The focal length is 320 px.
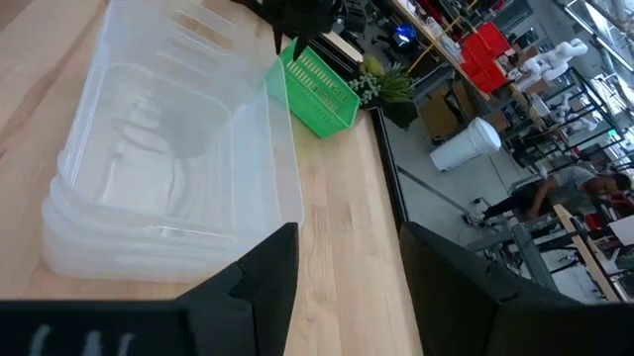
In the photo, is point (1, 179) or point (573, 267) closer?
point (1, 179)

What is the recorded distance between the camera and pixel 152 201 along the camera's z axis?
0.922 feet

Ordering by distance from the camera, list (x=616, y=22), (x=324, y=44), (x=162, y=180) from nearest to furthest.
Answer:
(x=162, y=180)
(x=324, y=44)
(x=616, y=22)

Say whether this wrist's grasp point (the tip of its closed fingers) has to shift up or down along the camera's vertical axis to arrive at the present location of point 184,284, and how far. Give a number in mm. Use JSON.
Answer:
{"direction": "down", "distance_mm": 69}

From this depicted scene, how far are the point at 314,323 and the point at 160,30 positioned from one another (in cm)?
30.9

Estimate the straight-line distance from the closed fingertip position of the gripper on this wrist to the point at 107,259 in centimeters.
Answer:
17.1

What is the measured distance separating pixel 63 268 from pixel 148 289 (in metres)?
0.057

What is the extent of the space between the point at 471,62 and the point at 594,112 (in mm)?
2237

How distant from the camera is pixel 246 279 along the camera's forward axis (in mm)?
65

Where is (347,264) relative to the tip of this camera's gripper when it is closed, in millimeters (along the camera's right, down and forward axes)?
(28, 91, 303)

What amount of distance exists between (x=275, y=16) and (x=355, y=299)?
1.227 feet

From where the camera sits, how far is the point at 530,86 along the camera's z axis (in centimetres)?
295.6

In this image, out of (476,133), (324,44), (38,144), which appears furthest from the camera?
(476,133)

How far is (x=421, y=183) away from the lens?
8.850ft

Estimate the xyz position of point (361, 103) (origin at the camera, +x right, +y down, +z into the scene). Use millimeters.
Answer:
(86, -149, 630)

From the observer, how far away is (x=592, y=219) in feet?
7.175

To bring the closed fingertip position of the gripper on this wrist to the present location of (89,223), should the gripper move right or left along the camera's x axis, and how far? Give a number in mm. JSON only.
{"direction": "left", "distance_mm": 125}

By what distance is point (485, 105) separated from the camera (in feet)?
10.031

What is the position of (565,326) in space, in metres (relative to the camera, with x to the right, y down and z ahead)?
(0.034, 0.020, 0.044)

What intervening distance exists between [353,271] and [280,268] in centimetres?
35.6

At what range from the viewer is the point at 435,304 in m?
0.081

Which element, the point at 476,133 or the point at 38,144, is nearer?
the point at 38,144

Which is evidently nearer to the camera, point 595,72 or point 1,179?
point 1,179

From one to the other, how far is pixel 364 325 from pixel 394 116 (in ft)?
8.978

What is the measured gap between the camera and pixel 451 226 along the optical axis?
8.769 feet

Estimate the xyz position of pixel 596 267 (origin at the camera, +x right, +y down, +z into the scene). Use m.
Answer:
(1.616, 0.511, 1.838)

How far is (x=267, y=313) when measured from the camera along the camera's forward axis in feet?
0.215
